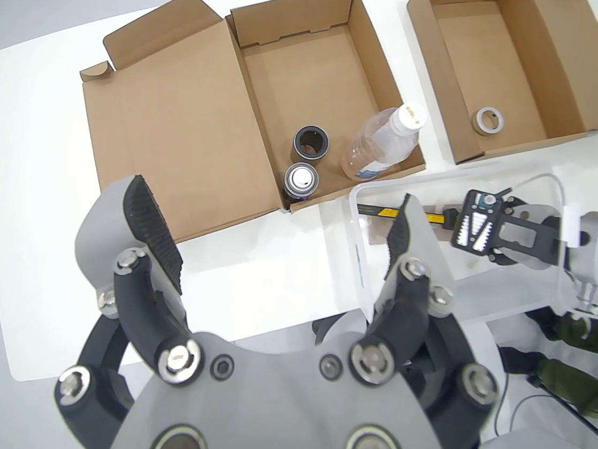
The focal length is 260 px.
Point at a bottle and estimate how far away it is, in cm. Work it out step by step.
Pixel: (388, 137)
Endpoints: (371, 118), (398, 163)
Size in the image = √((398 − 371)² + (163 − 118)²) = 52 px
True size ≈ 6.0 cm
Distance = focal length × true size ÷ size in the image = 260 × 6.0 ÷ 52 = 30.0 cm
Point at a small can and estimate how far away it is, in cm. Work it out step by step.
Pixel: (300, 179)
Endpoints: (289, 166), (306, 199)
Size in the image = √((306 − 289)² + (199 − 166)²) = 37 px
True size ≈ 4.6 cm
Distance = focal length × true size ÷ size in the image = 260 × 4.6 ÷ 37 = 32.3 cm
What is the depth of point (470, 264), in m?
0.414
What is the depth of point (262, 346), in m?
1.067
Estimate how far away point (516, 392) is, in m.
1.038
